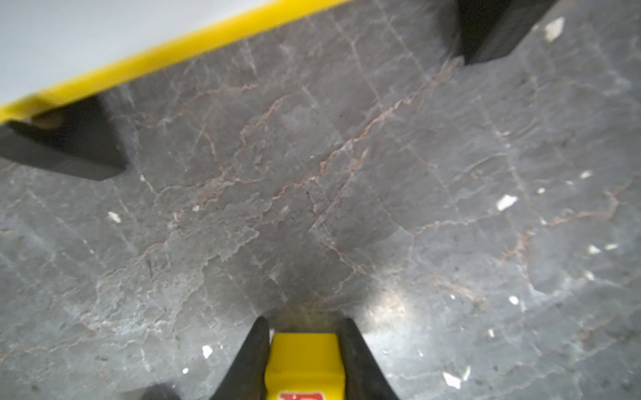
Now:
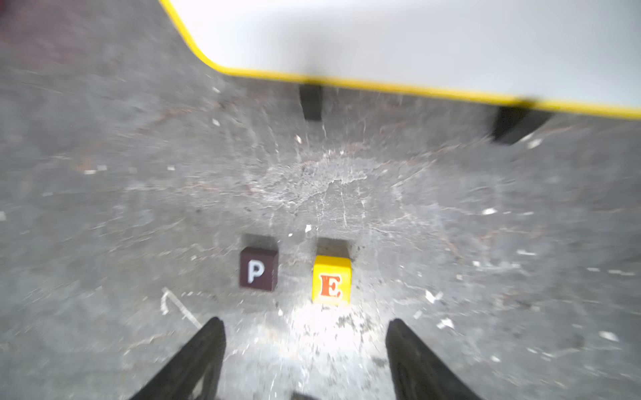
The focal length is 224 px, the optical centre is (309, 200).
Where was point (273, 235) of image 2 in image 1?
[161, 381]
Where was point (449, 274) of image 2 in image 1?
[471, 334]
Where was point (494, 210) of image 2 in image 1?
[514, 196]
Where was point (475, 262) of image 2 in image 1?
[511, 299]
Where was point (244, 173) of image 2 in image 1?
[64, 308]
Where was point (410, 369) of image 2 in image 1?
on the gripper
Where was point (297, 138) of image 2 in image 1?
[111, 216]
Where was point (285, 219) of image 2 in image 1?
[166, 351]
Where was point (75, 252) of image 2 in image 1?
out of view
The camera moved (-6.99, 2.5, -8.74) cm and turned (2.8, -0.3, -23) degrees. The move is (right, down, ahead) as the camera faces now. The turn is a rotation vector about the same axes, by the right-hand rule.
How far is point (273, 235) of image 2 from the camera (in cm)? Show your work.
Same point in image 1: (161, 381)
Lens distortion: small, but non-square pixels can throw off triangulation
Estimated depth ~ 19.5 cm
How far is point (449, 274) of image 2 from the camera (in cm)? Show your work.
Same point in image 1: (471, 334)
Lens distortion: small, but non-square pixels can throw off triangulation
Estimated depth ~ 17.8 cm
